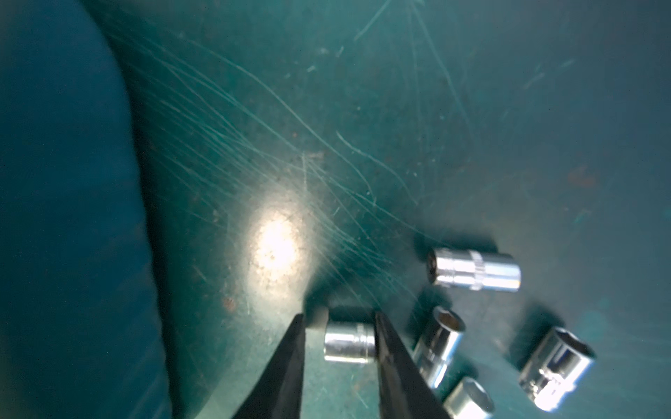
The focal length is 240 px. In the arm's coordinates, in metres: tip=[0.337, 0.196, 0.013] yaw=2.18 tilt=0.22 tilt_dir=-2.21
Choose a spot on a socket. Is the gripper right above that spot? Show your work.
Socket: at (350, 343)
Where the gripper would land: (335, 336)
Offset right in the image: about 0.006 m
Offset up in the image: about 0.003 m
Image right, in the arm's axes = (cos(yaw), sin(yaw)) = (cos(2.18), sin(2.18)) = (-0.572, 0.820)
Image up, in the arm's axes = (-sin(yaw), cos(yaw)) = (-0.820, -0.572)
Move = offset right * image right + offset up * image up = 0.006 * (-0.572, 0.820) + 0.003 * (-0.820, -0.572) = (-0.006, 0.003) m
Goal = tip + move = (0.337, 0.196) + (-0.006, 0.003) = (0.331, 0.199) m
Distance to move = sqrt((-0.006)^2 + 0.003^2) = 0.007 m
Lined up (within 0.02 m)? 0.007 < 0.02, so yes
